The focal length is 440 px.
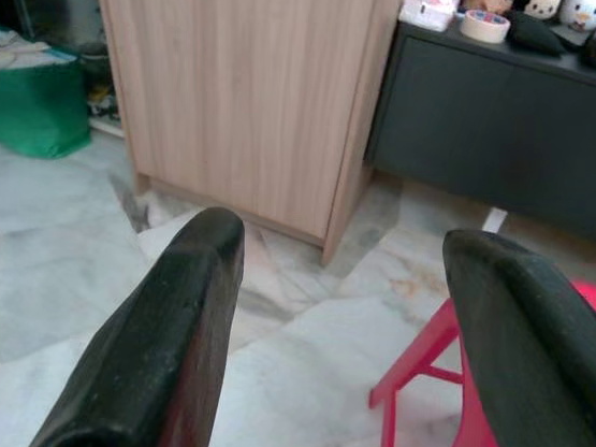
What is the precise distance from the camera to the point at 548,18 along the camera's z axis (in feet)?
3.270

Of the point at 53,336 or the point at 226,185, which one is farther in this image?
the point at 226,185

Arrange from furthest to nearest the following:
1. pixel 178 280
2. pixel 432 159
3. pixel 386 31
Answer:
pixel 432 159, pixel 386 31, pixel 178 280

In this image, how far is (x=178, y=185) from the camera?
1137 millimetres

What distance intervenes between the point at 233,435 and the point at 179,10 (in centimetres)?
79.6

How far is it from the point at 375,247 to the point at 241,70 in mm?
593

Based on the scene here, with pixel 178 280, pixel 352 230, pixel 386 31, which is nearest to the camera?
pixel 178 280

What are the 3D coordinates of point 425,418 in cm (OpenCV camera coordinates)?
(24.8, 37.8, 84.6)

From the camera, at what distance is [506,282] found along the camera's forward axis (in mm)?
74

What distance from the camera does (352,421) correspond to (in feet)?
2.718

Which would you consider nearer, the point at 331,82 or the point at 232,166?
the point at 331,82

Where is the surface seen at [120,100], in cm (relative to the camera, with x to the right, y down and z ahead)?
(-41.7, -29.0, 103.4)

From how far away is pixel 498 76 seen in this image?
84.1cm

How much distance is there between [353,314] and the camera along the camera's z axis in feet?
3.326

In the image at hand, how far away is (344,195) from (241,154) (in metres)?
0.251

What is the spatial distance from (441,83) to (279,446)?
767 millimetres

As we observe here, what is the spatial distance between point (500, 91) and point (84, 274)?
984 millimetres

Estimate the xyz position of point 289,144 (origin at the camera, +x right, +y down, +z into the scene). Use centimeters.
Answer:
(-1.8, -16.7, 92.6)

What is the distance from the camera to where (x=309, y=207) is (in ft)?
3.319

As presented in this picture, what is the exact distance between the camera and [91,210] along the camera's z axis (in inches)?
46.02

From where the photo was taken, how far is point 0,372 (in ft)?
2.743

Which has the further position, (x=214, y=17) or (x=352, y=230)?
(x=352, y=230)

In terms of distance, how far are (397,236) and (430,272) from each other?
0.142 metres
